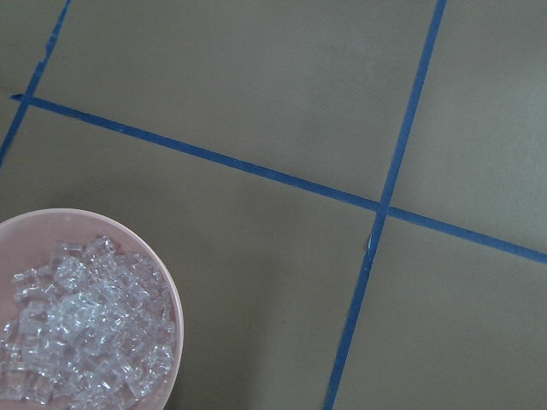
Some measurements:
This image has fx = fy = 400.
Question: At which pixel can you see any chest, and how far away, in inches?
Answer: not in the image

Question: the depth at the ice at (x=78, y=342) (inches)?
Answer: 13.7 in

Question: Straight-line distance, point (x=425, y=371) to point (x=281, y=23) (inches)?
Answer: 15.6 in

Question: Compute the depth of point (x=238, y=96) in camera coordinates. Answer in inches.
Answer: 17.0 in

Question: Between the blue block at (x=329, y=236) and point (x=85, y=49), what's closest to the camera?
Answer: not in view

